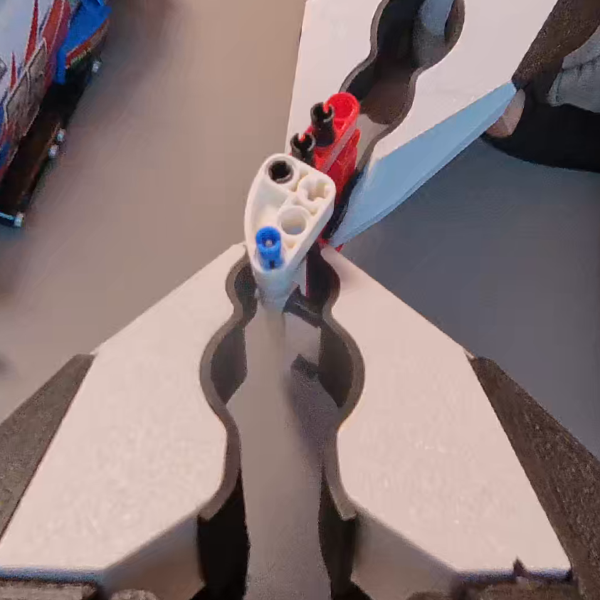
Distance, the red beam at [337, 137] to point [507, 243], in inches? approximately 7 in
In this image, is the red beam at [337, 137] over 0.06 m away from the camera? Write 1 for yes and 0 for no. 1
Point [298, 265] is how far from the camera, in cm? approximately 11 cm
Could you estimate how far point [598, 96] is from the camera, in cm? approximately 31 cm
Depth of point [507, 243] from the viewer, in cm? approximately 29 cm
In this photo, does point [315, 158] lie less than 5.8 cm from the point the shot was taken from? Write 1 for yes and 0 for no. 0
